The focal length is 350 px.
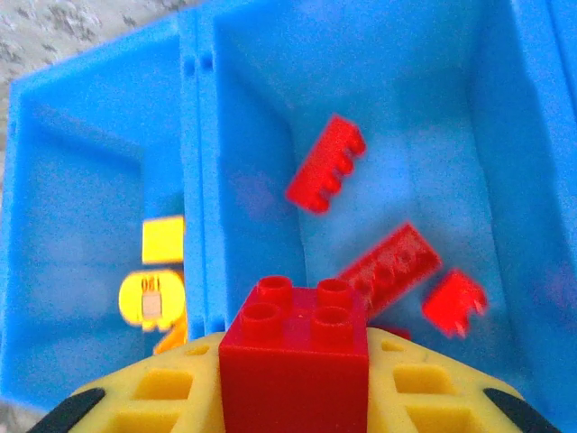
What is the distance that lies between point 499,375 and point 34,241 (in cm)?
30.4

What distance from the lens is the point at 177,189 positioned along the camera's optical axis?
311 millimetres

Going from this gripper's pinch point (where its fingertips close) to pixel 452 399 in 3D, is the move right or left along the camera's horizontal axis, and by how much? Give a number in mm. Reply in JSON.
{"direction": "right", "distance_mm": 26}

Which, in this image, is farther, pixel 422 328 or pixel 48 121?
pixel 48 121

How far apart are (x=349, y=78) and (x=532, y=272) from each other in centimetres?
16.3

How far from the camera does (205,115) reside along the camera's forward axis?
0.177 m

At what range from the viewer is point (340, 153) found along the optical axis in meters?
0.231

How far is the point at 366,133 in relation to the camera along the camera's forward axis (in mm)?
257

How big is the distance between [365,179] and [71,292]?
0.225 m

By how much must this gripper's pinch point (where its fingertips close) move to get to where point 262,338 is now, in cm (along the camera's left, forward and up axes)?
(0.7, -2.2, 1.1)

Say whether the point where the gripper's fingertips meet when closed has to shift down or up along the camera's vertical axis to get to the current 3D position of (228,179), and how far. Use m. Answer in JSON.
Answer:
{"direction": "up", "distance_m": 0.054}

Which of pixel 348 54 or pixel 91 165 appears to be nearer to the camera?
pixel 348 54

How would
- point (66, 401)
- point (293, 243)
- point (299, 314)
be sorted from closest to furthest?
1. point (66, 401)
2. point (299, 314)
3. point (293, 243)

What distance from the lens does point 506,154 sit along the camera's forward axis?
17.3 centimetres

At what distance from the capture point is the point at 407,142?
24.6 centimetres

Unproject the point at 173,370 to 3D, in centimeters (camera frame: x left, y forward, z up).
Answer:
(2.4, 7.1, -3.1)

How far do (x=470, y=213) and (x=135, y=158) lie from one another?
0.280 meters

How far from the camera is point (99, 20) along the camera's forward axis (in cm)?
34.8

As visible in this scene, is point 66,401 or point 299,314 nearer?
point 66,401

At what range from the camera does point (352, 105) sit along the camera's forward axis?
262mm

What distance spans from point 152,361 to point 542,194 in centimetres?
14.6

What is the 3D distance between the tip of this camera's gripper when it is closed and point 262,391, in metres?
0.023

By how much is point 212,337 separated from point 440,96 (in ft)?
0.745

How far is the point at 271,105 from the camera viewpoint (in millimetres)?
243

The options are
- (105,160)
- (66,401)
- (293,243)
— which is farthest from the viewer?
(105,160)

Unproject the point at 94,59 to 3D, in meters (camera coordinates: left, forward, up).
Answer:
(0.119, 0.213, 0.096)

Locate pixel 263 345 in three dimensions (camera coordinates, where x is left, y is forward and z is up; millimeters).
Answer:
(5, 70, -26)
